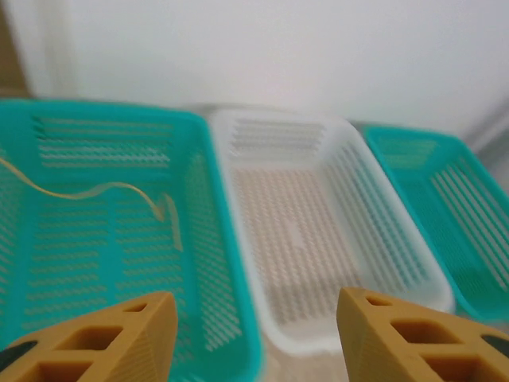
### Advance the TCP 500 millimetres along its approach direction: would it remain short of the teal basket seen at x=76, y=258?
No

### Quick one: fingertip distance to the white basket seen at x=324, y=224? No need to be exact. Say it as you would aloud.
Four hundred forty-seven millimetres

### The teal basket seen at x=76, y=258 is on the left or the right of the end effector?
Left

